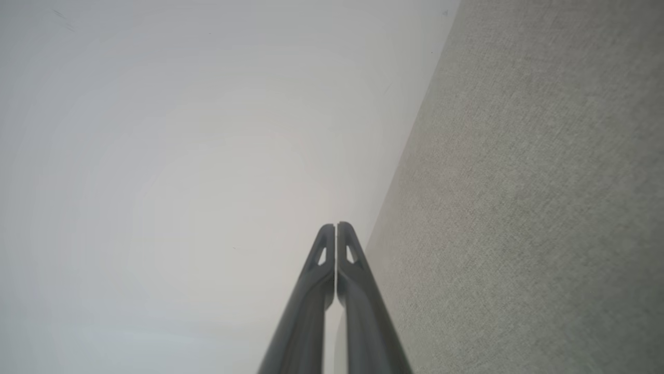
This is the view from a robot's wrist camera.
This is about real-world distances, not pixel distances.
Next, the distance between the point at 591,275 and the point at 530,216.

0.047 metres.

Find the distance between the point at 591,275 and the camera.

0.125 metres.

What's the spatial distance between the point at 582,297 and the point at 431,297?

0.147 metres.

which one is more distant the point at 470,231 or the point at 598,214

The point at 470,231.

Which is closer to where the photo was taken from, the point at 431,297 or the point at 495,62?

The point at 495,62.

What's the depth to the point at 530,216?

0.164 metres.

